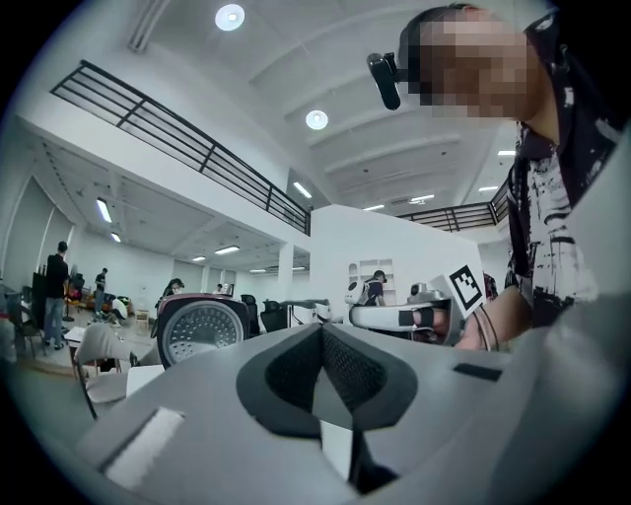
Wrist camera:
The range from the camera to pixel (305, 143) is 4.83 m.
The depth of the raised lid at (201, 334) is 0.31 m.
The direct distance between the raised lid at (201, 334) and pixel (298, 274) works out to 6.14 m.
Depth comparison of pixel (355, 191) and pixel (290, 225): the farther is pixel (355, 191).
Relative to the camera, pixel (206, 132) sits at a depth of 1.97 m.
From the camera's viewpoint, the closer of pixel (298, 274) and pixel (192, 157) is pixel (192, 157).
